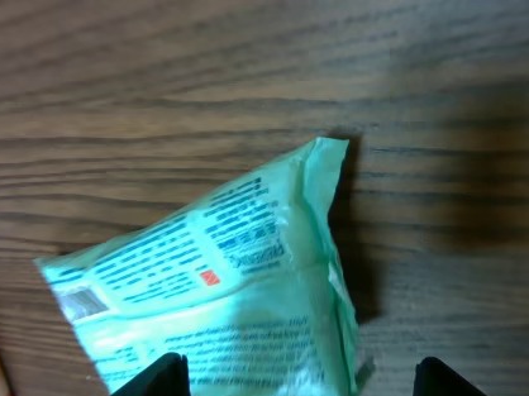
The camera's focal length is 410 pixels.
### How far forward along the gripper's pointing direction does the packet near (x=214, y=286) sit relative to the gripper's fingertips?
3.2 cm

### Does the end effector need a leftward or rightward shift to align with the packet near (x=214, y=286)?
Left

